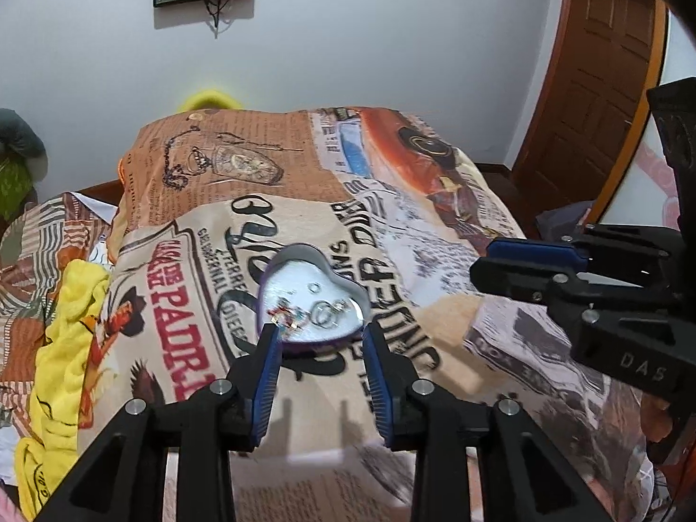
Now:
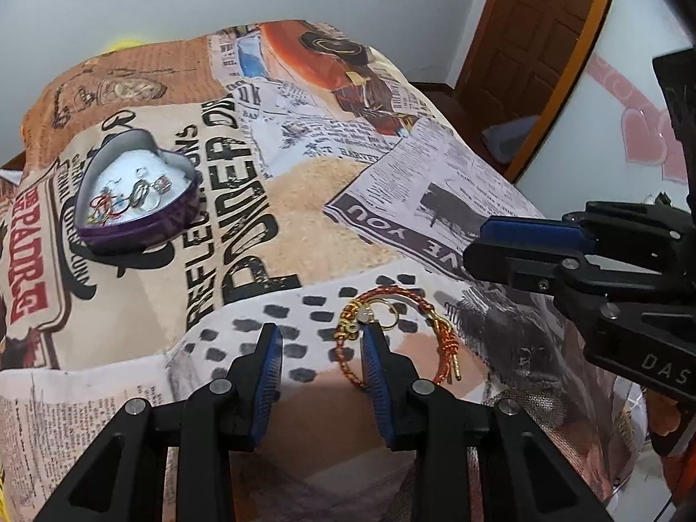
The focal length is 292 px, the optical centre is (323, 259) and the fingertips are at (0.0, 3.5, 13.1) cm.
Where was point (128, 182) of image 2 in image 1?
[303, 296]
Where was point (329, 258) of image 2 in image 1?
[471, 382]
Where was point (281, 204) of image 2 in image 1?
[436, 338]
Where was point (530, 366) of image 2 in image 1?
[577, 449]
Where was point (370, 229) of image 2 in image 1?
[490, 358]
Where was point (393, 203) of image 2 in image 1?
[499, 333]
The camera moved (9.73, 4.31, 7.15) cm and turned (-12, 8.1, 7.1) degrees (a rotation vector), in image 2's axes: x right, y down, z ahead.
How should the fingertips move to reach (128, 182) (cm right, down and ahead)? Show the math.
Same point in image 1: (303, 296)
Lens distortion: too large to triangulate
Estimated depth ≈ 18.2 cm
Right of the camera ≈ -15.0 cm
Down from the camera ≈ -5.9 cm
Offset = (right, down, depth) − fingertips = (-15.0, -5.9, 18.2) − (0.0, 3.5, 13.1) = (-15.0, -9.4, 5.1) cm
Between the fingers? no
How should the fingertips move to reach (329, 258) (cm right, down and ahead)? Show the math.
Same point in image 1: (471, 382)
Lens distortion: too large to triangulate
Estimated depth ≈ 16.3 cm
Right of the camera = (x − centre x) × depth ÷ focal length = (329 − 323) × 16.3 ÷ 292 = 0.3 cm
Down from the camera = (y − centre y) × depth ÷ focal length = (258 − 259) × 16.3 ÷ 292 = -0.1 cm
Offset = (right, down, depth) − fingertips = (0.3, -0.1, 16.3) − (0.0, 3.5, 13.1) = (0.3, -3.6, 3.2) cm
Between the fingers? no
